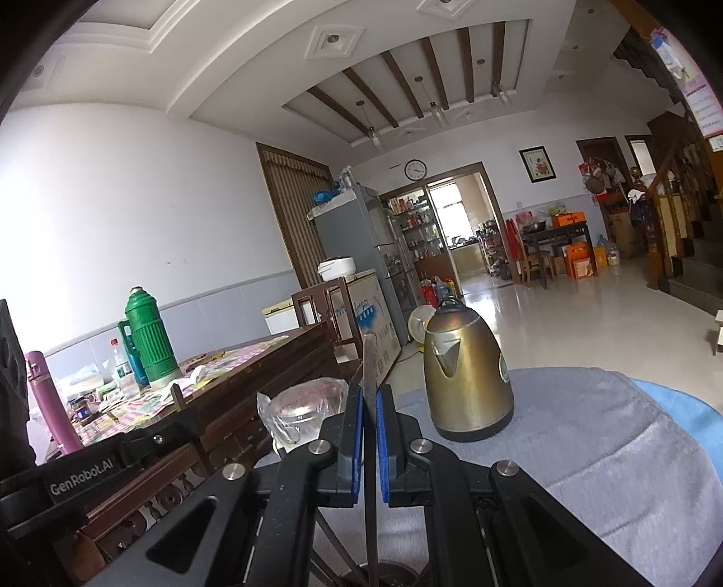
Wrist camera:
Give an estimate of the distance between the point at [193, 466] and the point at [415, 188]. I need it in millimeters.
Just about 4621 millimeters.
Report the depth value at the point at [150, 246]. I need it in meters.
Estimated at 1.259 meters.
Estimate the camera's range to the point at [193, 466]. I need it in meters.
0.416 meters, roughly.
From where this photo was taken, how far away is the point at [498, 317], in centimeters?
About 279.0 centimeters from the camera.
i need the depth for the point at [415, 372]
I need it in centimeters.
Looks like 222.2 centimeters.
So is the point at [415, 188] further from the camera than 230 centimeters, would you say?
Yes.
